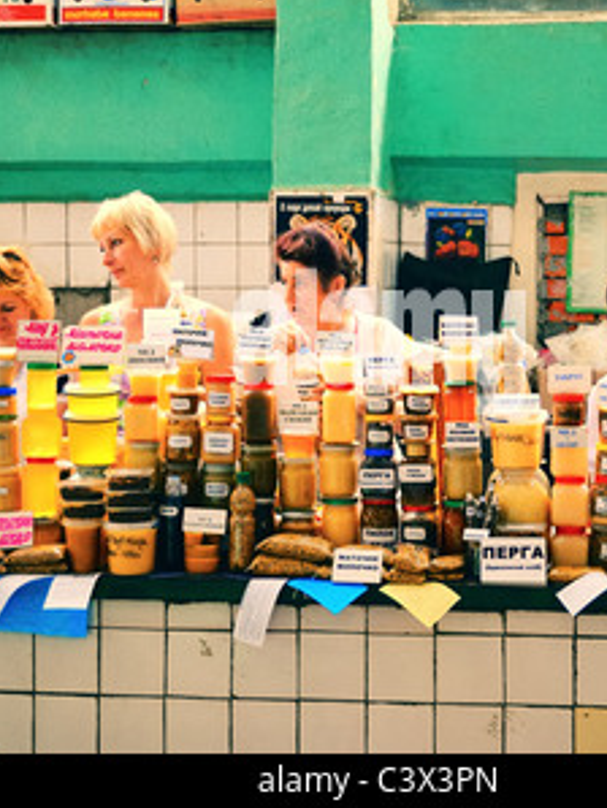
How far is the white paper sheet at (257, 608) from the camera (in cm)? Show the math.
Edges: (268, 578), (244, 644)
Actual size ~ 15.9 cm
Apparent size = sqrt((268 - 244)**2 + (644 - 578)**2) = 70 px
Focal length ~ 1260 px
Distance = focal length * actual size / apparent size = 1260 * 15.9 / 70 = 286.2 cm
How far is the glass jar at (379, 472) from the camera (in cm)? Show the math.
Edges: (377, 447), (377, 498)
Actual size ~ 11.9 cm
Apparent size = 498 - 447 = 51 px
Distance = focal length * actual size / apparent size = 1260 * 11.9 / 51 = 294.0 cm
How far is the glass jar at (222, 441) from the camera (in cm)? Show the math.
Edges: (220, 419), (220, 462)
Actual size ~ 10.2 cm
Apparent size = 462 - 419 = 43 px
Distance = focal length * actual size / apparent size = 1260 * 10.2 / 43 = 298.9 cm
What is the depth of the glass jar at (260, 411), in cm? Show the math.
Edges: (258, 385), (258, 445)
Actual size ~ 14.0 cm
Apparent size = 445 - 385 = 60 px
Distance = focal length * actual size / apparent size = 1260 * 14.0 / 60 = 294.0 cm
